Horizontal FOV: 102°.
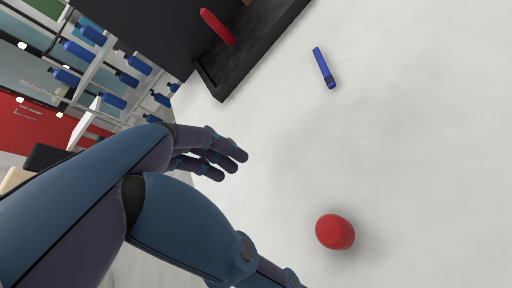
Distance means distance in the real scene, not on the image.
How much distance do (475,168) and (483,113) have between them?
0.07m

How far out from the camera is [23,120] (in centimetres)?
317.2

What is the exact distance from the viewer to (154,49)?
732 millimetres

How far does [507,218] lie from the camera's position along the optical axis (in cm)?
20.2

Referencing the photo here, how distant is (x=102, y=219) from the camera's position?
0.06m

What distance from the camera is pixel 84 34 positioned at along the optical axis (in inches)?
57.30

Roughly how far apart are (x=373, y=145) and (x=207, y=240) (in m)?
0.29

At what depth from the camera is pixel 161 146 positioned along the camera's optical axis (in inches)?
4.16

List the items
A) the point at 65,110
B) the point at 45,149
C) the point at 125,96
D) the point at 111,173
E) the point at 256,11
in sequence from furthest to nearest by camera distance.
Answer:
the point at 65,110 → the point at 45,149 → the point at 125,96 → the point at 256,11 → the point at 111,173

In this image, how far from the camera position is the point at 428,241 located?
229 millimetres

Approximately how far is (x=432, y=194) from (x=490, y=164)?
0.201 feet

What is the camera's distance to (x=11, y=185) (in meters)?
2.40

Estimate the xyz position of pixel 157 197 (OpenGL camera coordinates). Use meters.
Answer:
(-0.036, -0.020, -0.078)

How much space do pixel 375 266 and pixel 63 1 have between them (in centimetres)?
400.8

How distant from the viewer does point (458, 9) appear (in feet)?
1.00

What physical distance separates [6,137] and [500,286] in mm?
5049

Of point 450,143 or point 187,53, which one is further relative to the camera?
point 187,53

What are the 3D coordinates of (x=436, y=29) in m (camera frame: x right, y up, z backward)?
(0.268, 0.170, -0.312)

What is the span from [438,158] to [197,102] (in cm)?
63.5

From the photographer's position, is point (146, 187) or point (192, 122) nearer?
point (146, 187)

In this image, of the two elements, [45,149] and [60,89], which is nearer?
[45,149]

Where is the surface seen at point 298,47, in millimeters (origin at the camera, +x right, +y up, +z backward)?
(100, 226, -492)

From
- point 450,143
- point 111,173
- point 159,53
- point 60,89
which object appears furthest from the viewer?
point 60,89
